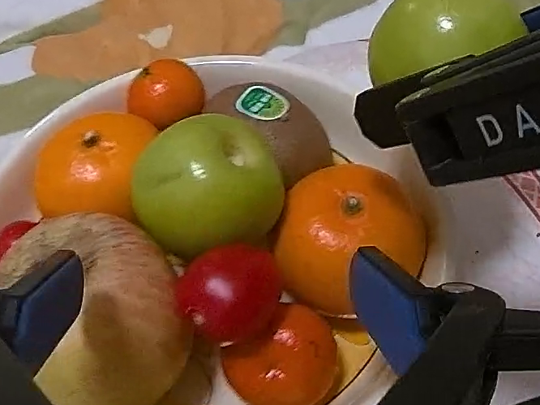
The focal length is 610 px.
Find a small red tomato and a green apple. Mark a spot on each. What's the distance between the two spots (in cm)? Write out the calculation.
Small red tomato: at (232, 287), depth: about 18.1 cm
Green apple: at (205, 184), depth: about 20.0 cm
Difference in the image plane: about 3.1 cm
Depth difference = 20.0 - 18.1 = 1.9 cm
Straight-line distance = sqrt(difference in the image plane^2 + depth difference^2) = sqrt(3.1^2 + 1.9^2) = 3.6 cm
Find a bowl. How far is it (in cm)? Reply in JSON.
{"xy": [200, 400], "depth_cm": 20.8}
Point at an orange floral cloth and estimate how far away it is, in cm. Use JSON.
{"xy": [160, 12], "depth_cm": 69.3}
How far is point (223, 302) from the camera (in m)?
0.179
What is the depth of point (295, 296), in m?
0.214
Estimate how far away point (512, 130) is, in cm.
9.9
